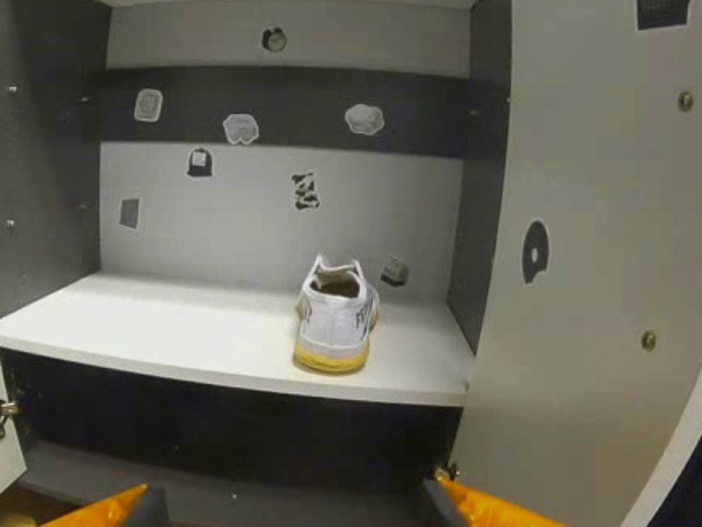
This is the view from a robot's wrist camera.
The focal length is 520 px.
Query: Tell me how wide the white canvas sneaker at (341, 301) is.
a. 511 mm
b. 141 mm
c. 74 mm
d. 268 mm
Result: c. 74 mm
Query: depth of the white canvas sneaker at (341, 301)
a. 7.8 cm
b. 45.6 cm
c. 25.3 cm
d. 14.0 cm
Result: b. 45.6 cm
